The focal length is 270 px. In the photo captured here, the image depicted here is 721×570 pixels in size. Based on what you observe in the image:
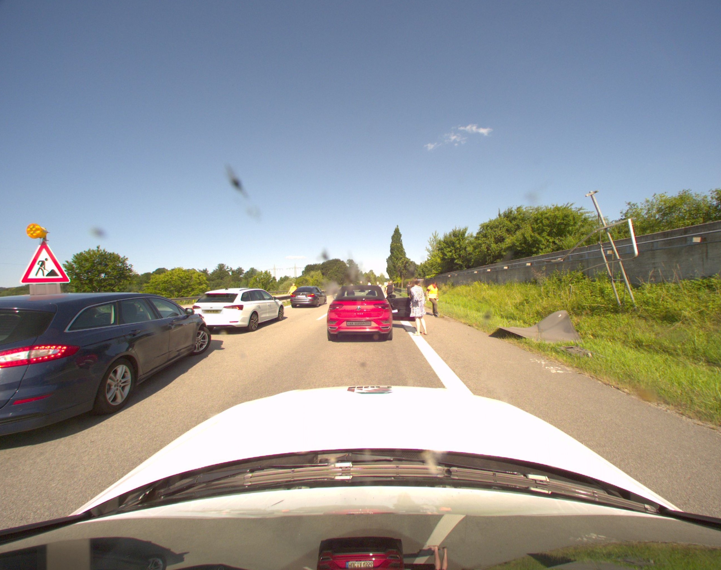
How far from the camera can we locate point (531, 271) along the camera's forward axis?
14481mm

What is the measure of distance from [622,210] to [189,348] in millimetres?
16821

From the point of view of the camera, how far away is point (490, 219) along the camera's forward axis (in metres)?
21.5

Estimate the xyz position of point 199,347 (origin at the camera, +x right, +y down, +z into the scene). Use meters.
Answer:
(-3.65, 1.41, 6.29)

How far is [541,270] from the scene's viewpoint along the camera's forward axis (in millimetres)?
12346

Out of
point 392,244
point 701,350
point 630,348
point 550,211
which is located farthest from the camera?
point 392,244

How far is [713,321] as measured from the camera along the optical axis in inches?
221

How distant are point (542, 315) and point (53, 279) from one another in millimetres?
14889

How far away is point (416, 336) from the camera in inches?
308

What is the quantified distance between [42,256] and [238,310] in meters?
4.56

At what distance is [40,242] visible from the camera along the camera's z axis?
660 cm

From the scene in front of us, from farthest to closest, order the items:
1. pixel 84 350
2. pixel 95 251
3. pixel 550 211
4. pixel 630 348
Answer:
pixel 95 251, pixel 550 211, pixel 630 348, pixel 84 350

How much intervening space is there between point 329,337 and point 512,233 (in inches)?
726

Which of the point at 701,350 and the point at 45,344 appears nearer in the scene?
the point at 45,344

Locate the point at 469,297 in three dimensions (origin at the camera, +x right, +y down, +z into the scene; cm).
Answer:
(770, 89, 1886)

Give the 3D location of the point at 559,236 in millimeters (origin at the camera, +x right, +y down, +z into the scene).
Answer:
(11256, -2714, 15081)

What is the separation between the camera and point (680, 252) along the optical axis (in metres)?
7.39

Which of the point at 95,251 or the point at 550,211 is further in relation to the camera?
the point at 95,251

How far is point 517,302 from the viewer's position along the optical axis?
1244 cm

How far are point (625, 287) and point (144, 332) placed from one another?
12.6m

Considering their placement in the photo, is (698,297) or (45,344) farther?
(698,297)

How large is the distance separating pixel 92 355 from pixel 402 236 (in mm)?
64857

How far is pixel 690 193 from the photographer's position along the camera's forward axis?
8088 mm
